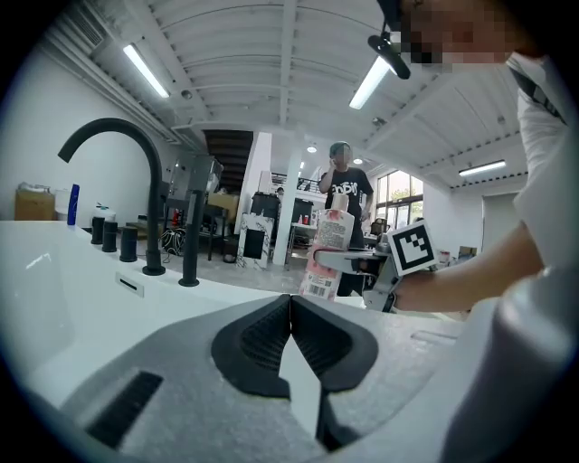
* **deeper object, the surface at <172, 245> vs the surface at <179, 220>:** The surface at <179, 220>
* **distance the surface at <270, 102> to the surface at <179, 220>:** 3.2m
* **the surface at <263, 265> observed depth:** 2.0m
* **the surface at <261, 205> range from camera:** 2.7m
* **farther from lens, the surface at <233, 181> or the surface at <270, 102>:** The surface at <233, 181>
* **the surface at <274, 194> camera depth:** 2.8m
